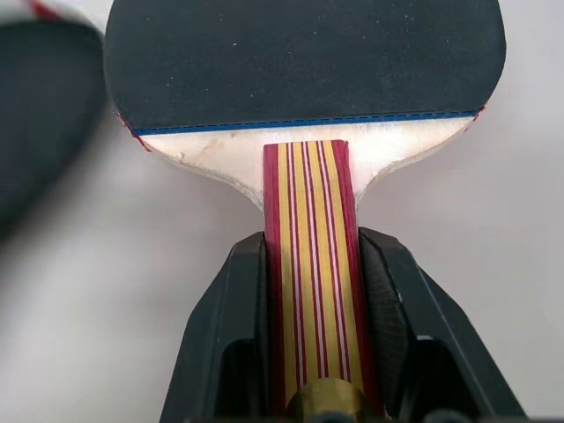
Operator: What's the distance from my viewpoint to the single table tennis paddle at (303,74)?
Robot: The single table tennis paddle at (303,74) sits about 11.4 cm away.
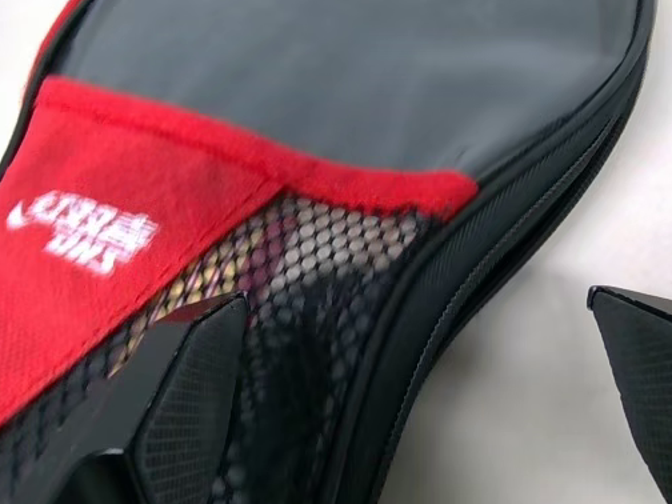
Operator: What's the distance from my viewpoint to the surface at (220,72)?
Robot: The surface at (220,72) sits about 14.7 cm away.
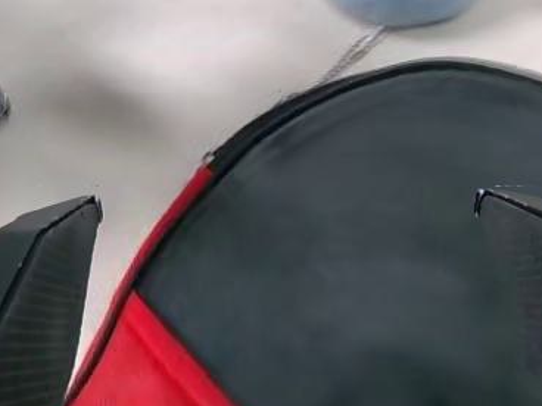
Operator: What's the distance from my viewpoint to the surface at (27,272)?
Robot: The surface at (27,272) sits about 7.1 cm away.
